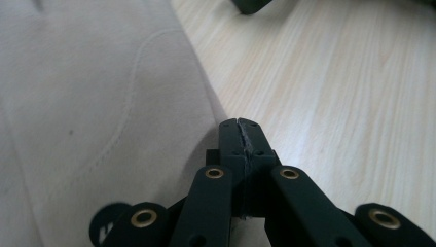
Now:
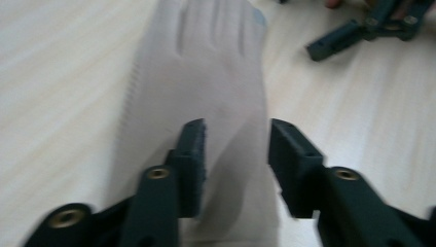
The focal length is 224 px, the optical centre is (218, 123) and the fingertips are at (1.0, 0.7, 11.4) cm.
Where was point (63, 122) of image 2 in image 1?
out of view
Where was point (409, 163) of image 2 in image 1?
[361, 150]
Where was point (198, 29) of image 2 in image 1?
out of view
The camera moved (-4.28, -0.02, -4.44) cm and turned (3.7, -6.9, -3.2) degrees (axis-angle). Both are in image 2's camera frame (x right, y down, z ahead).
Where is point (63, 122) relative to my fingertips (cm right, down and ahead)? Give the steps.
Same point in image 1: out of view, so can't triangulate
Depth by eye ≈ 15.3 cm
Right of the camera = (x - centre x) · depth / focal length = (63 - 218) · 15.3 / 224 = -10.6 cm
Down from the camera = (y - centre y) · depth / focal length = (122 - 123) · 15.3 / 224 = -0.1 cm
Offset = (right, down, depth) - fingertips = (-10.6, -0.1, 15.3) - (1.0, 0.7, 11.4) = (-11.6, -0.8, 3.9) cm
Would the fingertips close on that exact spot? no
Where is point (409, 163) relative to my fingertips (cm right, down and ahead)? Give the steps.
Same point in image 1: (361, 150)
Lens distortion: small
Without the rotation = (361, 150) rotated by (-3.7, 6.9, 3.2) degrees = (402, 178)
Shift in y = 178 - 163 = 15 px
Pixels from centre = 178 - 123 = 55 px
Depth = (focal length · move down - pixels from centre · move ahead) / shift = (224 · (-0.02) - 55 · (-4.44)) / 15 = (-4.48 - (-244.2)) / 15 = 239.72 / 15 = 16.0 cm
Right of the camera ≈ 13.9 cm
Down from the camera ≈ 2.8 cm
Offset = (right, down, depth) - fingertips = (13.9, 2.8, 16.0) - (1.0, 0.7, 11.4) = (12.9, 2.1, 4.6) cm
Would the fingertips close on that exact spot? no
